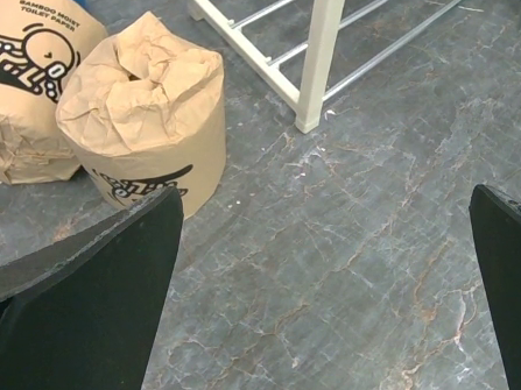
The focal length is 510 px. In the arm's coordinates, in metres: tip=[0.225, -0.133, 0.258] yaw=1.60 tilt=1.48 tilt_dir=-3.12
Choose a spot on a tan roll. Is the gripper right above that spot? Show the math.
Tan roll: at (27, 34)
Going straight down, the gripper lands at: (290, 361)
Error right in the image ≈ -0.194 m
Error up in the image ≈ 0.186 m
Image right, in the arm's axes = (cos(yaw), sin(yaw)) = (cos(1.60), sin(1.60)) = (-0.029, 1.000)
Image up, in the arm's axes = (-sin(yaw), cos(yaw)) = (-1.000, -0.029)
Move = error right * image right + error up * image up = -0.194 * (-0.029, 1.000) + 0.186 * (-1.000, -0.029) = (-0.180, -0.199) m
New position = tip + move = (0.225, -0.133) + (-0.180, -0.199) = (0.045, -0.332) m
Distance to move = sqrt((-0.180)^2 + (-0.199)^2) = 0.268 m
Lined up (within 0.02 m)? 0.268 >= 0.02, so no
